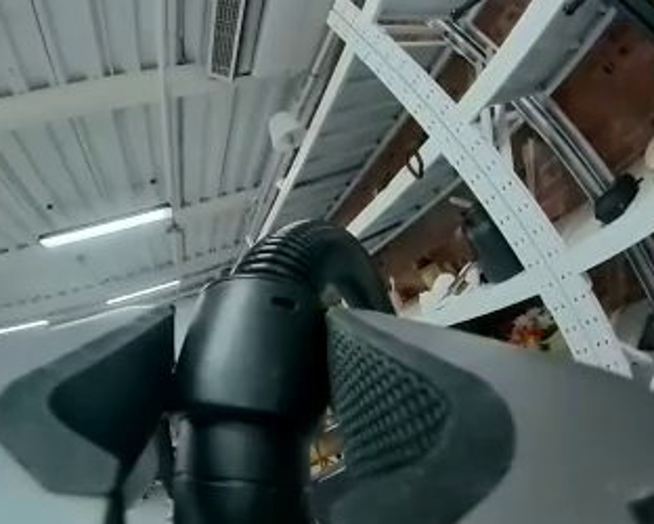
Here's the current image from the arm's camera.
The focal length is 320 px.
(1) How far is the spot at pixel 99,147 located from the spot at pixel 137,101?
1. 0.48 m 2. 0.76 m
Solution: 2. 0.76 m
(2) Let me know the depth of the spot at pixel 99,147.
1. 2.78 m 2. 1.97 m
Solution: 2. 1.97 m
(3) What's the depth of the spot at pixel 124,250 in this frame?
1. 6.34 m 2. 3.92 m 3. 10.27 m
Solution: 2. 3.92 m
(4) Guess how far the spot at pixel 258,112 is from the lens.
1. 1.10 m 2. 2.62 m 3. 1.69 m 4. 4.04 m
Solution: 2. 2.62 m
(5) Report the depth value at the spot at pixel 91,219.
1. 1.60 m 2. 2.81 m 3. 4.95 m 4. 0.91 m
Solution: 2. 2.81 m
